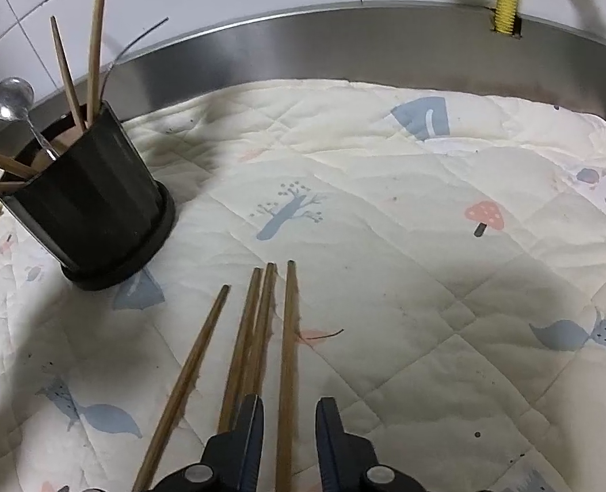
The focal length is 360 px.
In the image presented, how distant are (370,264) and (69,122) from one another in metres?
0.261

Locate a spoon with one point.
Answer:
(14, 93)

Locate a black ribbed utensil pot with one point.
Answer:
(94, 208)

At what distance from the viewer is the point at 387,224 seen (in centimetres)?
22.8

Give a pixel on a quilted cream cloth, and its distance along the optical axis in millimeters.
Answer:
[399, 214], 231 millimeters

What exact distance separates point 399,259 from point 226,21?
0.254 metres

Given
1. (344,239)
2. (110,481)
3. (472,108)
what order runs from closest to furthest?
1. (110,481)
2. (344,239)
3. (472,108)

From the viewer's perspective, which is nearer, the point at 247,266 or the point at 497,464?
the point at 497,464

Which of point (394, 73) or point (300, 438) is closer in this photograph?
point (300, 438)

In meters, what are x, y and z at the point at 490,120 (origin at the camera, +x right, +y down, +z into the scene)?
(0.155, -0.112, 0.254)

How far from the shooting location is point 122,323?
219 mm

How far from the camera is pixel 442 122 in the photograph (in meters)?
0.260

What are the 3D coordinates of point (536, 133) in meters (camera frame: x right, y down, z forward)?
(0.199, -0.107, 0.246)

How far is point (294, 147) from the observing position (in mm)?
299

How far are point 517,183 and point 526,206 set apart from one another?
22 millimetres

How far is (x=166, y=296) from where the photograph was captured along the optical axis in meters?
0.227

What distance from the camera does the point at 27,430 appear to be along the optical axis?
173 millimetres

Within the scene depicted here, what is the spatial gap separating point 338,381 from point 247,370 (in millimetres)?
50

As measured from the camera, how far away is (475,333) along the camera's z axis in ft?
0.563

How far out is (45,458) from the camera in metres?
0.159
